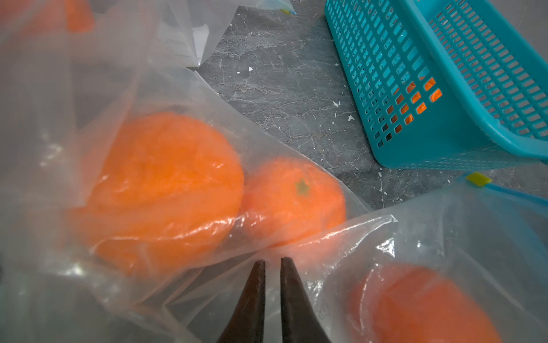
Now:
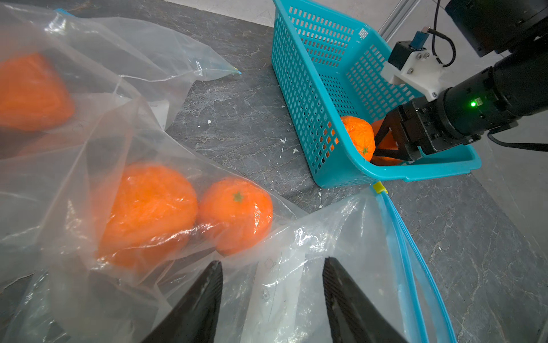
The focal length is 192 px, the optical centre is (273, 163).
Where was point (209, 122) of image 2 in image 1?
[250, 69]
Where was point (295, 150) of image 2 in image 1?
[351, 117]
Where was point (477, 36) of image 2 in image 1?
moved
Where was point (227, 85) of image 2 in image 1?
[272, 31]
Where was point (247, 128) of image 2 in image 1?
[294, 83]
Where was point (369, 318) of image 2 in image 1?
on the gripper
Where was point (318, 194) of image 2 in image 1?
[378, 174]
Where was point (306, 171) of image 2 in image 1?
[364, 145]
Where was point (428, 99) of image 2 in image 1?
out of view
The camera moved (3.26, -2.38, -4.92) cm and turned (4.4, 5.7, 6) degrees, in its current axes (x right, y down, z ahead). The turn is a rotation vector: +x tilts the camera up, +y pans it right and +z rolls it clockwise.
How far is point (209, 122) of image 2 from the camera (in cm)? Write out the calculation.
Same point in image 1: (250, 69)
Lens distortion: small, but non-square pixels can throw off triangulation
Estimated depth ≈ 26.7 cm
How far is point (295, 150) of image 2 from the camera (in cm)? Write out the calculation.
Same point in image 1: (351, 117)
Lens distortion: small
Without the rotation = (351, 117) rotated by (-4.4, -5.7, -6) degrees = (324, 127)
Parallax in x = 324 − 295 = 29 px
Pixels from centre = 324 − 273 = 51 px
Depth = (focal length × move right − pixels from centre × move ahead) / parallax = (192 × 3.26 − 51 × (-4.92)) / 29 = (625.92 − (-250.92)) / 29 = 876.84 / 29 = 30.2 cm
